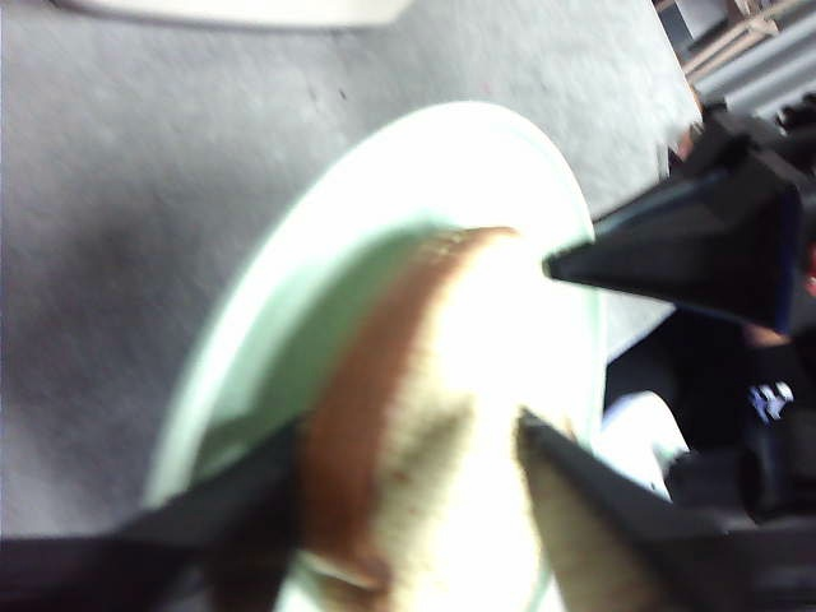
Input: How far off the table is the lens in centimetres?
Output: 27.1 centimeters
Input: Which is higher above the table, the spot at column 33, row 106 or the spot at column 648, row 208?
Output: The spot at column 648, row 208
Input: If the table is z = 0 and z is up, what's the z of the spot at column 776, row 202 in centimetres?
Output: 21.8 centimeters
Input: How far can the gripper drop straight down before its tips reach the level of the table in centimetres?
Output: 16.6 centimeters
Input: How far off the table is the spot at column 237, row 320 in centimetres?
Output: 17.6 centimeters
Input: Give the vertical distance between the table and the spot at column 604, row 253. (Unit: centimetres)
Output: 17.3 centimeters
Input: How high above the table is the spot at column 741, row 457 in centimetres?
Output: 6.9 centimeters
